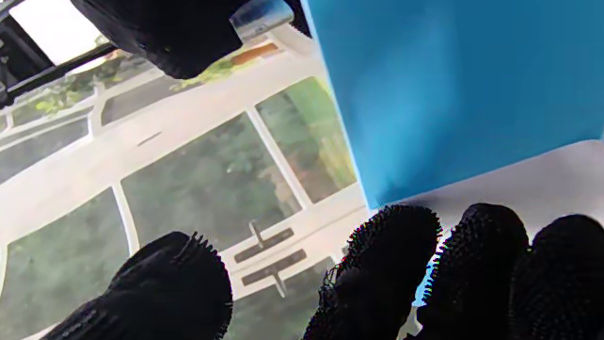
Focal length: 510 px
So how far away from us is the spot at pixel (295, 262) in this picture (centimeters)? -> Approximately 50.7cm
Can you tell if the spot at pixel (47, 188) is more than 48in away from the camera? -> Nope
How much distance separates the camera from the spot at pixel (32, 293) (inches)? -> Approximately 21.7in
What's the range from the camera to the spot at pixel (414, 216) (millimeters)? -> Approximately 115mm
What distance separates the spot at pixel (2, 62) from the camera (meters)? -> Approximately 2.720m
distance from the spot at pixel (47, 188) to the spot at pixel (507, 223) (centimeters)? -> Approximately 67.2cm
